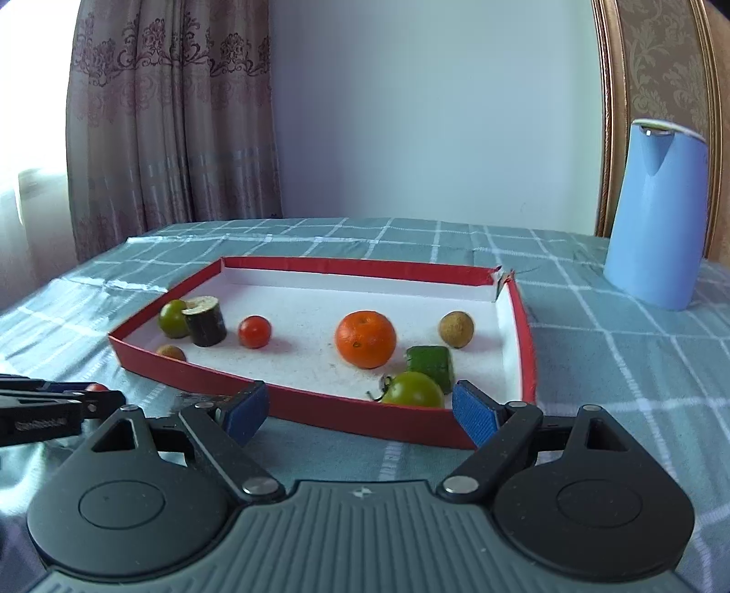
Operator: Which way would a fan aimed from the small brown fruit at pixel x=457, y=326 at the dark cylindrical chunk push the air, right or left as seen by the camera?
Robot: left
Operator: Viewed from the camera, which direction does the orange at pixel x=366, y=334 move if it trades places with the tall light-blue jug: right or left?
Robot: right
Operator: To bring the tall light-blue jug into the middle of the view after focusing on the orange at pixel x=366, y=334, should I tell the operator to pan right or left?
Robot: right
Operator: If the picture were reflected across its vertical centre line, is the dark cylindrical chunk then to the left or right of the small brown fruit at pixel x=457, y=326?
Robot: right
